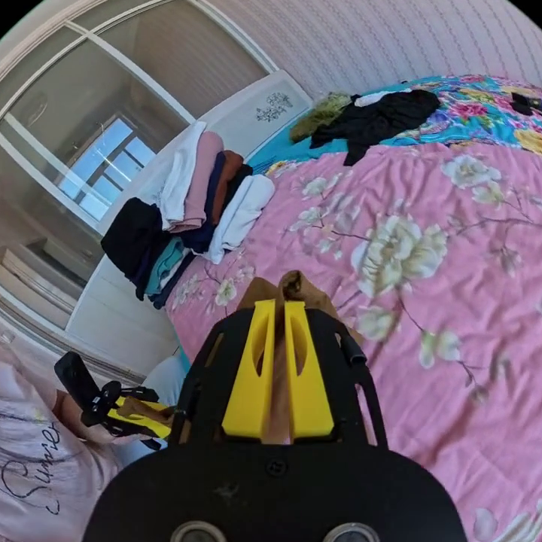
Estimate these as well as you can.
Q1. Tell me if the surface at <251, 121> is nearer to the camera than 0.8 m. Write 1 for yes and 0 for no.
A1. 0

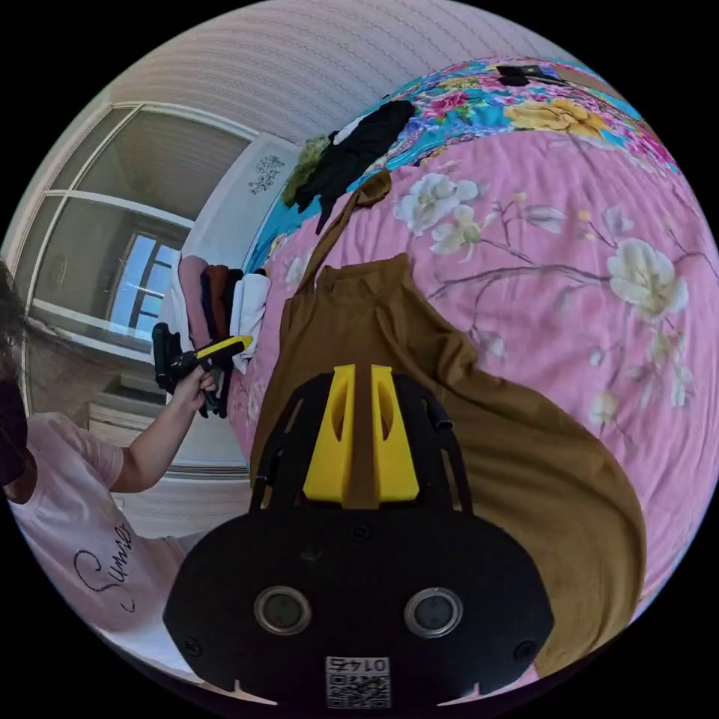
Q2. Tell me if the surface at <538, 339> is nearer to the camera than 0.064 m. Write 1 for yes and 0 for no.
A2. 0

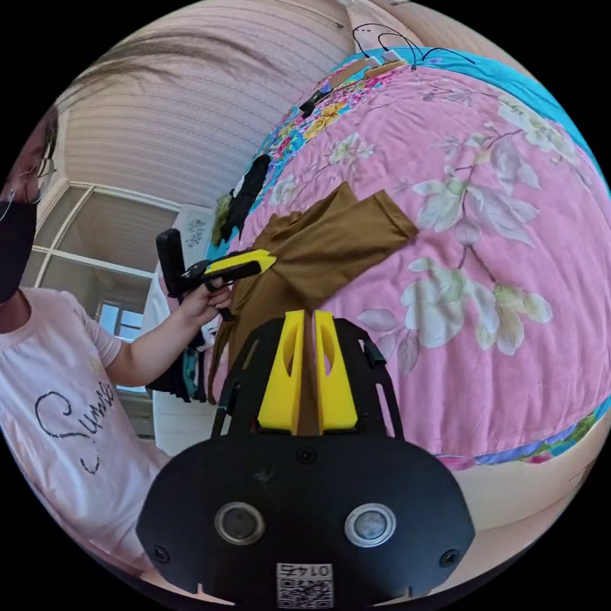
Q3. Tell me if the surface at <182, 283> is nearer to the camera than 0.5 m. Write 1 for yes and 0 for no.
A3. 1

